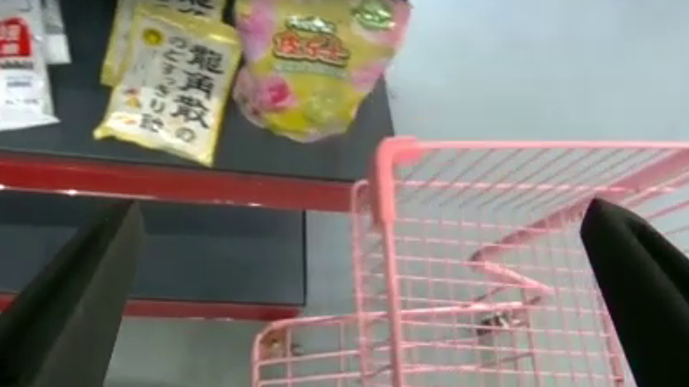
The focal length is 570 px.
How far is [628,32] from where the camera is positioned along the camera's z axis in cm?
178.0

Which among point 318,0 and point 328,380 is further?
point 328,380

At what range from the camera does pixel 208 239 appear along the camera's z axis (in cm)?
102.8

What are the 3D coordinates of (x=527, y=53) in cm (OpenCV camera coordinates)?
(49.7, -38.0, 163.2)

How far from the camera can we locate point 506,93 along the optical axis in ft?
5.097

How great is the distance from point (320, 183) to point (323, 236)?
0.486 m

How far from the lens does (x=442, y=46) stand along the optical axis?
155.9 cm

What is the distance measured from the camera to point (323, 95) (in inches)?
26.10

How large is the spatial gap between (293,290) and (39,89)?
1.865 feet

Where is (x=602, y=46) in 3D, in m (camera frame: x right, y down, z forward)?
(0.738, -0.420, 1.726)

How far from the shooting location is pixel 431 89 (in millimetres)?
1489

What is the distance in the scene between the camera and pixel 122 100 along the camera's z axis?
638 millimetres

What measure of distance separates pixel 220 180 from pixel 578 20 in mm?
1434

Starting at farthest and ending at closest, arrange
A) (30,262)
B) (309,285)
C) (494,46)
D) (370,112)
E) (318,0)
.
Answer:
(494,46) > (309,285) > (30,262) > (370,112) > (318,0)

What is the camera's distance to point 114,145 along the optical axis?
635mm

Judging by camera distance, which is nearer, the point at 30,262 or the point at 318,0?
the point at 318,0

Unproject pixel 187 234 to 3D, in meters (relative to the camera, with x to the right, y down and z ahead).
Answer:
(-0.285, 0.075, 1.021)

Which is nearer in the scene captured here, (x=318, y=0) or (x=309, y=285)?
(x=318, y=0)

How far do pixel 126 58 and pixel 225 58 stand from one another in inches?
4.56

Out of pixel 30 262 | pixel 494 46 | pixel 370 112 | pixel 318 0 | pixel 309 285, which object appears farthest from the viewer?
pixel 494 46

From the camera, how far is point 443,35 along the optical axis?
1573 mm

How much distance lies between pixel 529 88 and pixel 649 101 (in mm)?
384

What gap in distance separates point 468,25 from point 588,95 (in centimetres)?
38.2
